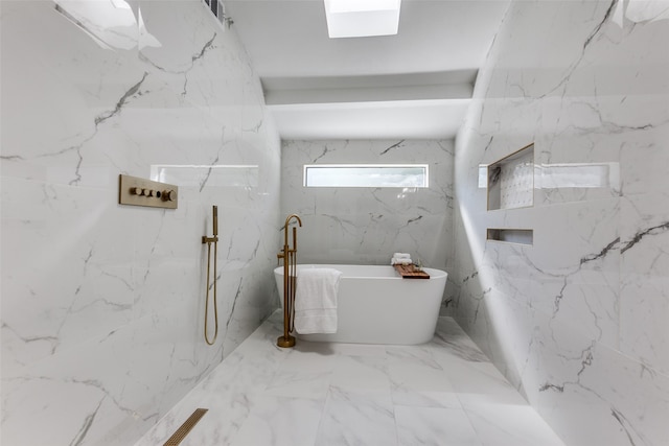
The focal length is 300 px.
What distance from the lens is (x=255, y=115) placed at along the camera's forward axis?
278cm

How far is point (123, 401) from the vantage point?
1318mm

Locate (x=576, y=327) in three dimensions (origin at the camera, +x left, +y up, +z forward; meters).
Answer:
(-1.07, -0.46, 1.35)

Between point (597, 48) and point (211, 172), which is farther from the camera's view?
point (211, 172)

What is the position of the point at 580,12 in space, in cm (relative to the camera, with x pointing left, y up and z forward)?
(-110, 95, 137)

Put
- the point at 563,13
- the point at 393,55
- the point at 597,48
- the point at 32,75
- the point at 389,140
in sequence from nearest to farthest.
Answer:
the point at 32,75 < the point at 597,48 < the point at 563,13 < the point at 393,55 < the point at 389,140

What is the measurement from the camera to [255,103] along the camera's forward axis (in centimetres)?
277

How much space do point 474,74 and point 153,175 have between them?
272 cm

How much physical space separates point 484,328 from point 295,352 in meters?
1.55

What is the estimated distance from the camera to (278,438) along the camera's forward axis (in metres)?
1.47

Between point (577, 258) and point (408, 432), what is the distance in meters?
1.15

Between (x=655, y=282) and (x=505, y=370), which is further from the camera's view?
(x=505, y=370)

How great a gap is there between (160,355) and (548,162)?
224 cm

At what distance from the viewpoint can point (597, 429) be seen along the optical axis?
4.06 feet

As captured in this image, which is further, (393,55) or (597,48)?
(393,55)

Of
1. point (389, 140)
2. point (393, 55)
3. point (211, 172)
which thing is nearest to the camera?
point (211, 172)

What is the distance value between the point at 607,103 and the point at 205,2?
219cm

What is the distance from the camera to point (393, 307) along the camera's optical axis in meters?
2.62

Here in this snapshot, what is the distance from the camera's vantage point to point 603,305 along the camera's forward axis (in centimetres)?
121

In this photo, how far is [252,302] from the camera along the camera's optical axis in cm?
279

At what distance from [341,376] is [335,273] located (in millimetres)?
811

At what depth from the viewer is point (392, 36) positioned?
92.4 inches

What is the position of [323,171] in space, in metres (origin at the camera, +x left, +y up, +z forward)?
(0.14, 0.65, 3.87)
